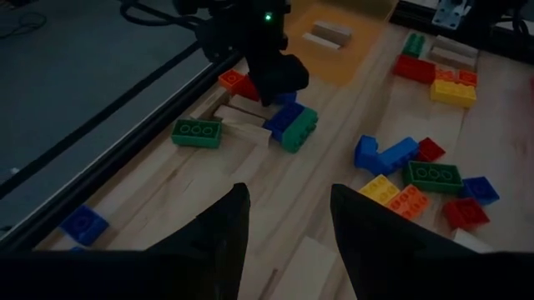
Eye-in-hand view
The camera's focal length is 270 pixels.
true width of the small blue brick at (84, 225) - 3.8 centimetres
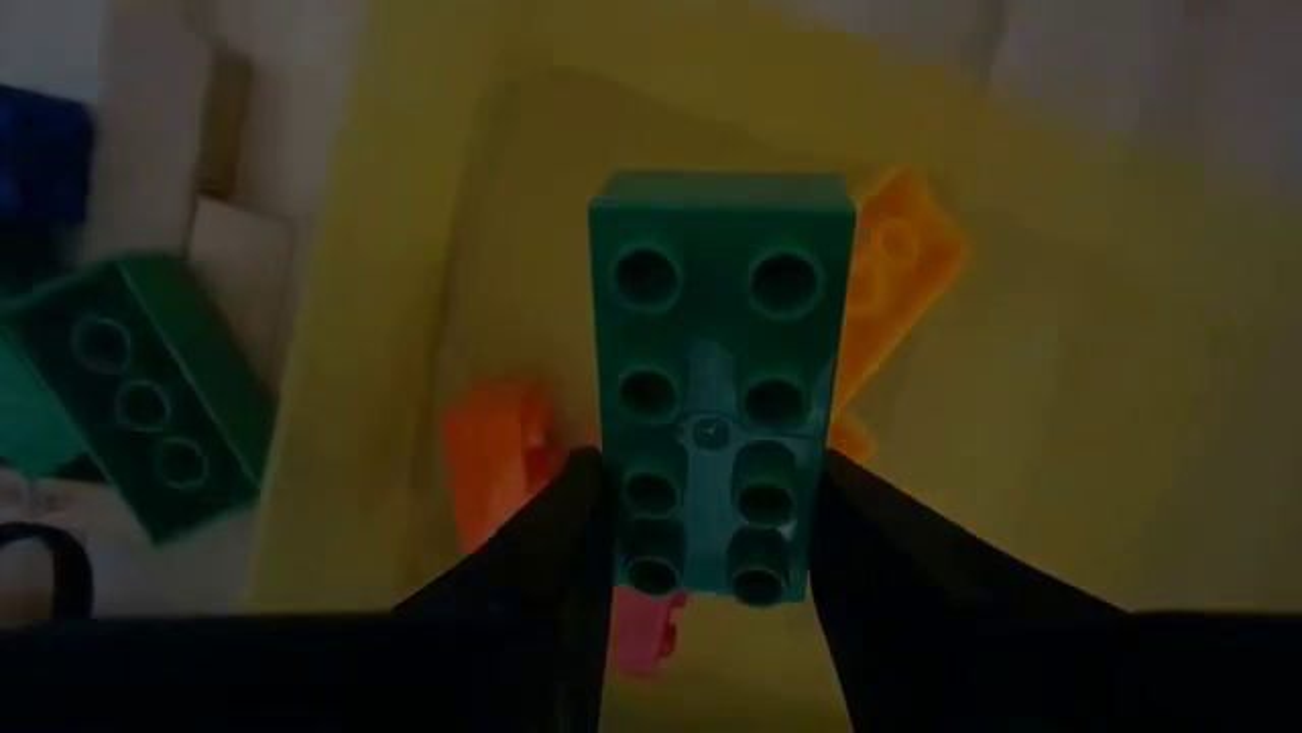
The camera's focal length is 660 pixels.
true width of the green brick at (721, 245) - 3.1 centimetres
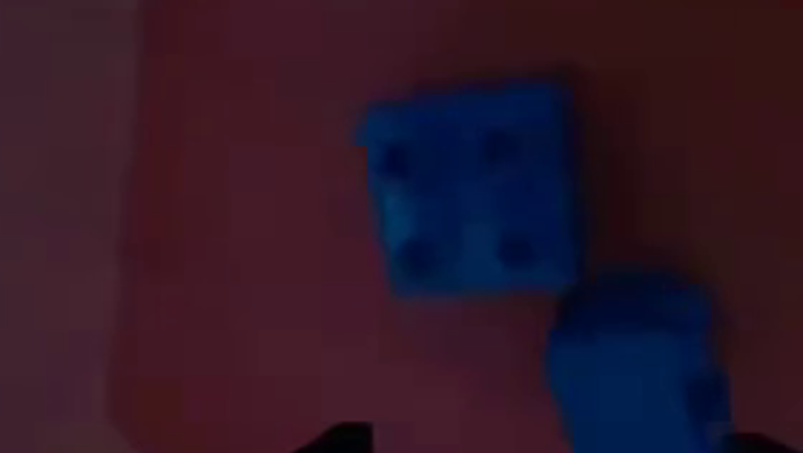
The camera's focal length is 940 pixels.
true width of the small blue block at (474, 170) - 3.3 centimetres
